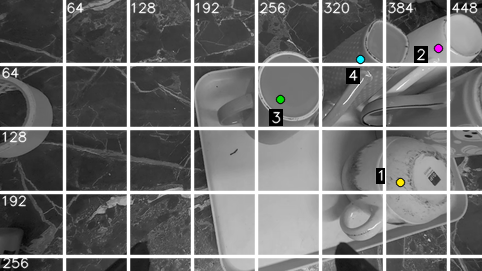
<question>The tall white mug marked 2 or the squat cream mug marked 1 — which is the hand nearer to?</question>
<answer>The squat cream mug sits closer.</answer>
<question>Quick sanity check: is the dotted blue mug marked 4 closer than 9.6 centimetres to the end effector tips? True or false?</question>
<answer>False.</answer>
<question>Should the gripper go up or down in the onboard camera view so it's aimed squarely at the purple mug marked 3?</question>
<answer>Should be up.</answer>
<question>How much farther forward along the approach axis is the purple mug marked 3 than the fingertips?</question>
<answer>13.0 centimetres.</answer>
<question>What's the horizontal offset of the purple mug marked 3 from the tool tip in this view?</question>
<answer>4.0 centimetres to the right.</answer>
